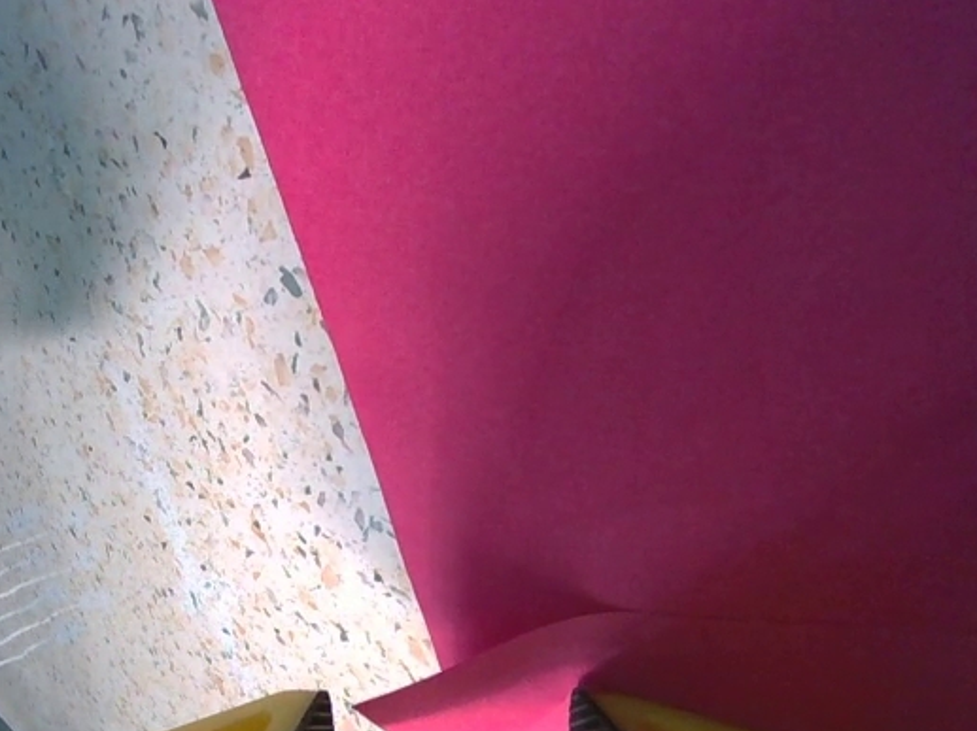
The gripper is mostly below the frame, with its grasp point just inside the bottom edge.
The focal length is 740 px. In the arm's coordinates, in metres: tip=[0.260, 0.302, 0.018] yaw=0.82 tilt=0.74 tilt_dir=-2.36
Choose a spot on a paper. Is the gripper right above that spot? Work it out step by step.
Paper: pixel (688, 276)
Spot straight below the gripper: (476, 710)
Gap right in the image ~ 0.019 m
Gap up in the image ~ 0.057 m
Image right, in the arm's axes = (cos(yaw), sin(yaw)) = (cos(0.82), sin(0.82)) = (0.682, 0.731)
Image up, in the arm's axes = (-sin(yaw), cos(yaw)) = (-0.731, 0.682)
Move = gap right * image right + gap up * image up = 0.019 * (0.682, 0.731) + 0.057 * (-0.731, 0.682) = (-0.029, 0.053) m
Target = tip + move = (0.260, 0.302) + (-0.029, 0.053) = (0.231, 0.355) m
Distance to move = sqrt((-0.029)**2 + 0.053**2) = 0.060 m
Lined up (within 0.02 m)? 0.060 >= 0.02, so no
